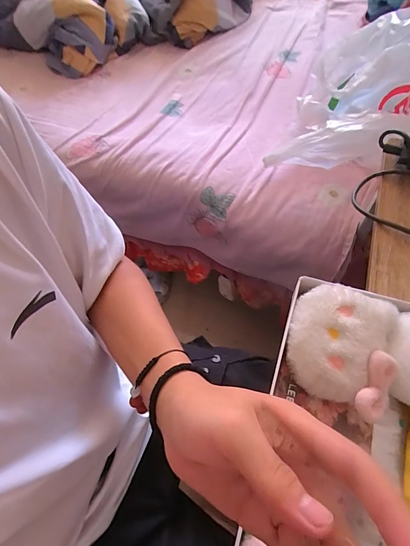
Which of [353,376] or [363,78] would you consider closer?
[353,376]

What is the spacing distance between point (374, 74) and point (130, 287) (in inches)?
23.59

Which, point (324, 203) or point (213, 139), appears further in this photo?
point (213, 139)

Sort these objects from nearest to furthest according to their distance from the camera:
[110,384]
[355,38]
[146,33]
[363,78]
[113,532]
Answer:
[110,384] → [113,532] → [363,78] → [355,38] → [146,33]

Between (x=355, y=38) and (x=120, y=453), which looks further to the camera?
(x=355, y=38)

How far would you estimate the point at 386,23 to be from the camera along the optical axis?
626 millimetres

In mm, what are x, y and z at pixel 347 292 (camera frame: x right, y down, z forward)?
(135, 17, 307)

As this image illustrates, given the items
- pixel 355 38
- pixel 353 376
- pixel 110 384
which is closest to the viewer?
pixel 353 376

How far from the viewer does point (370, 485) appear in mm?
150

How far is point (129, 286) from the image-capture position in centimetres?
35.2

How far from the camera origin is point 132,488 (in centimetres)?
47.1

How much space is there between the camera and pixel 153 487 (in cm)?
47.5

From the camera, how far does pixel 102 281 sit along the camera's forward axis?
1.162 ft

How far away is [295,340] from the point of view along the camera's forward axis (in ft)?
0.968

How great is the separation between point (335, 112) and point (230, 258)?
0.382 metres

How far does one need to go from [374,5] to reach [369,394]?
1.121m

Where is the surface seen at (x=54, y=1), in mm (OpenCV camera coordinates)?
(-423, -766, 902)

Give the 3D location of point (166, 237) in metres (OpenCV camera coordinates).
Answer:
(-0.096, -0.093, 0.843)

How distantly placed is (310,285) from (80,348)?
0.738ft

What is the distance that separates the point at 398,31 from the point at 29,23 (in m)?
0.998

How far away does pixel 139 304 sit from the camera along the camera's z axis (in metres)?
0.326

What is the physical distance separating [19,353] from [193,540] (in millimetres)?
368

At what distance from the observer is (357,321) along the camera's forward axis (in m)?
0.289
